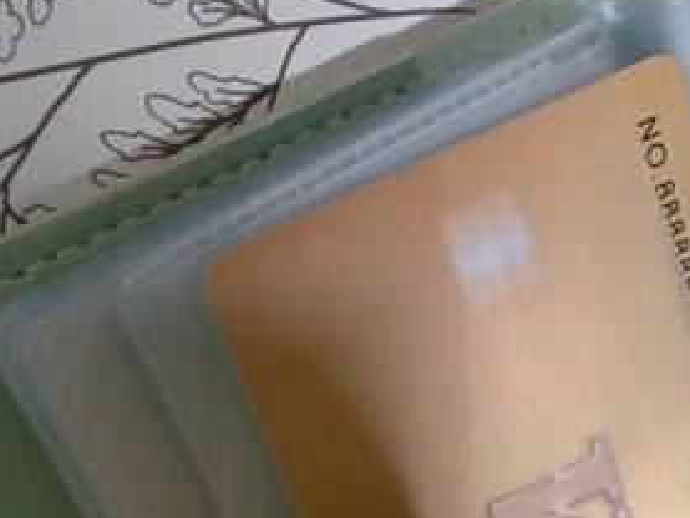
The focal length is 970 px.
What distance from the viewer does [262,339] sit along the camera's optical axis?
3.59 inches

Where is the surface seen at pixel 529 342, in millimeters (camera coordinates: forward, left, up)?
(99, -19, -8)

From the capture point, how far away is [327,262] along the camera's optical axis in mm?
92

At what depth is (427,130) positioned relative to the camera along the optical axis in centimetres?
9.4

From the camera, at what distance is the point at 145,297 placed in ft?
0.290

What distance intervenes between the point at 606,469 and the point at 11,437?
2.39 inches

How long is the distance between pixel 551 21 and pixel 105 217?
4.9 centimetres

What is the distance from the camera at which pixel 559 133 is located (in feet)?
0.315

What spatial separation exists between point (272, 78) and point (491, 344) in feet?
0.112

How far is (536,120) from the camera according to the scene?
3.74 inches

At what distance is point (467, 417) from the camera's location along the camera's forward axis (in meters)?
0.098

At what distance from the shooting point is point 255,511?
0.311ft

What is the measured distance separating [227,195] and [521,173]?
0.029m

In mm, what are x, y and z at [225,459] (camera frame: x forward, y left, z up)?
(93, 11, -19)

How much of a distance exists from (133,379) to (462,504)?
0.036 m

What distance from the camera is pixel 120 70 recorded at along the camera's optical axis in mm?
89

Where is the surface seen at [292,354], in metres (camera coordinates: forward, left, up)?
(0.092, 0.005, -0.009)
